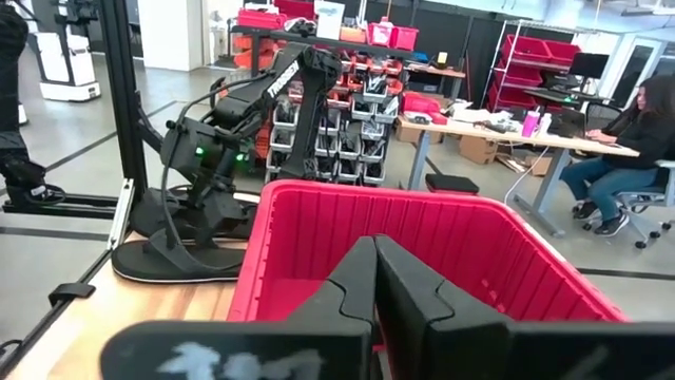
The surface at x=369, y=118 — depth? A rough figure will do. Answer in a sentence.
I'd estimate 2.2 m.

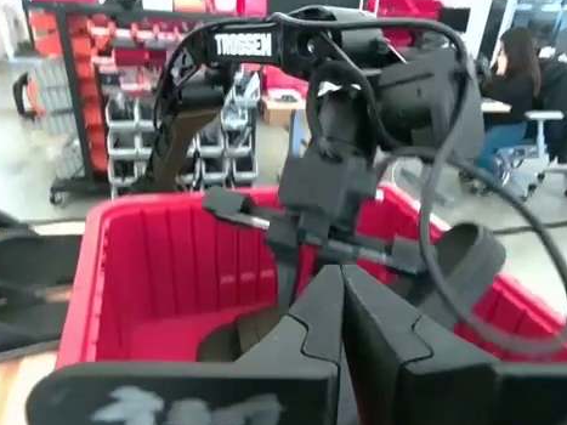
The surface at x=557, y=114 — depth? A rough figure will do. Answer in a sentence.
I'd estimate 2.7 m.

